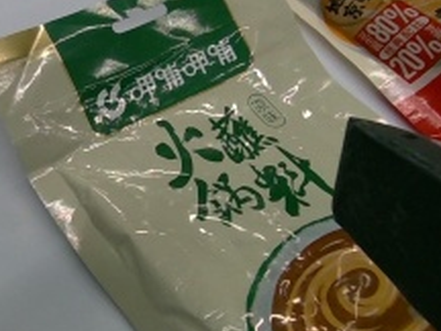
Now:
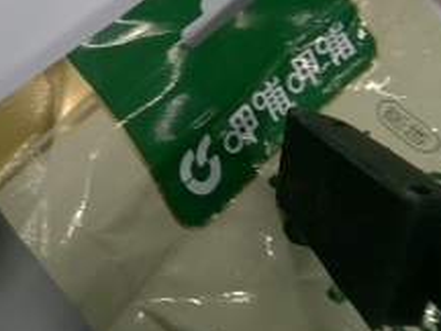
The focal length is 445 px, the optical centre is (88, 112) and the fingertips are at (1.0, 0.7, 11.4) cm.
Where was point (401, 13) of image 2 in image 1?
[279, 41]
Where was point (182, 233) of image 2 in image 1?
[93, 135]
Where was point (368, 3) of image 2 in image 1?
[252, 30]
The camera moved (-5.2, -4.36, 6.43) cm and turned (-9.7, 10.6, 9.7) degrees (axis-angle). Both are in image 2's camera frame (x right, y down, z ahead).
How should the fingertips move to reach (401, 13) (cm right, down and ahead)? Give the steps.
Same point in image 1: (279, 41)
Lens distortion: small
Without the rotation = (279, 41) rotated by (9.7, -10.6, -9.7) degrees = (174, -57)
Disparity in x = 174 - 401 = -227 px
Pixels from centre = 174 - 88 = 86 px
Depth = (focal length * move right - pixels from centre * move ahead) / disparity = (445 * (-5.2) - 86 * 6.43) / (-227) = (-2314 - 552.98) / (-227) = -2866.98 / (-227) = 12.6 cm
Right of the camera = (x - centre x) * depth / focal length = (401 - 88) * 12.6 / 445 = 8.9 cm
Down from the camera = (y - centre y) * depth / focal length = (13 - 112) * 12.6 / 445 = -2.8 cm
From the fingertips = (right, down, depth) - fingertips = (8.9, -2.8, 12.6) - (1.0, 0.7, 11.4) = (7.9, -3.5, 1.2) cm
Between the fingers? no
